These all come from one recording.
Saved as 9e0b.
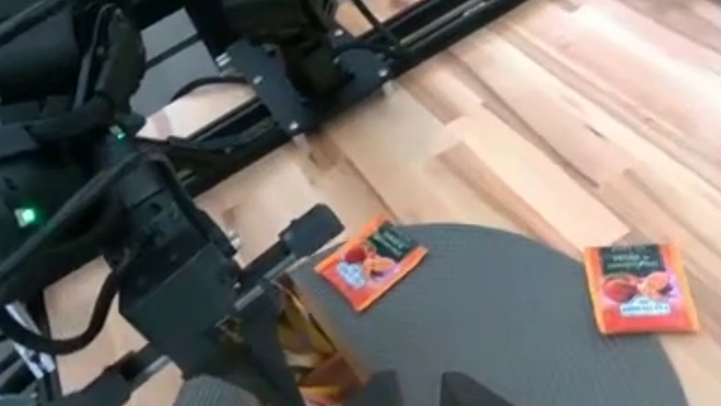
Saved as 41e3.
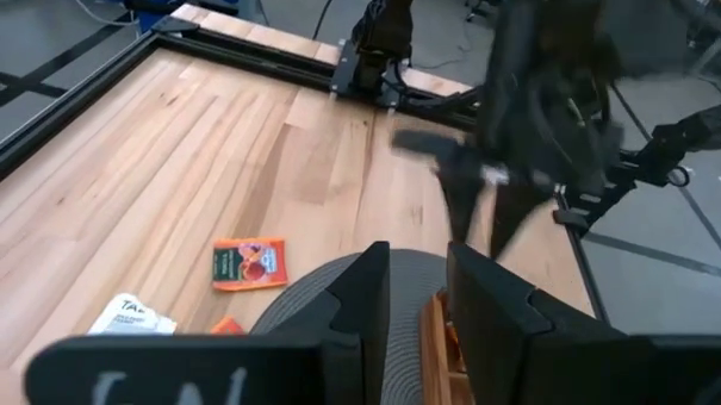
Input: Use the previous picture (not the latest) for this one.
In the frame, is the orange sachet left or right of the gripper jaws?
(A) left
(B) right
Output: (B)
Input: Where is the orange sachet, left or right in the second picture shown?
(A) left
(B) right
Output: (A)
